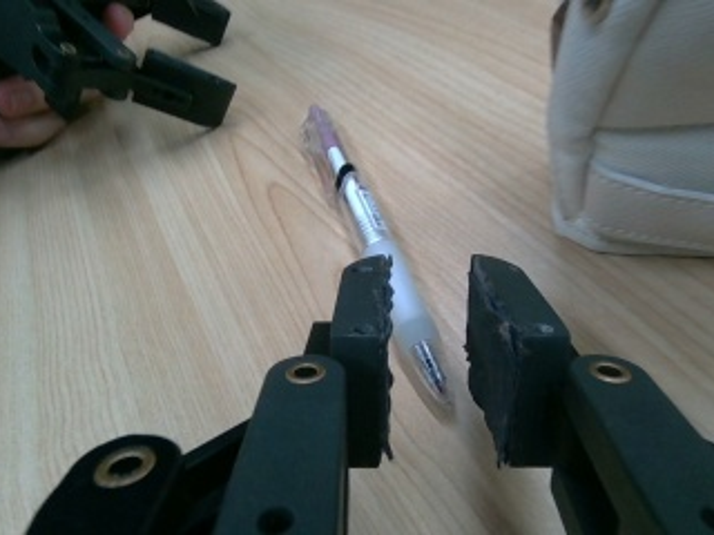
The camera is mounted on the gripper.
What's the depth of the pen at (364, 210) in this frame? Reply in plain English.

About 16.5 cm from the camera.

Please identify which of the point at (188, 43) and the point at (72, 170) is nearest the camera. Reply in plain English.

The point at (72, 170) is in front.

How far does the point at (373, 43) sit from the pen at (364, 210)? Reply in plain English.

13.4 cm or so.

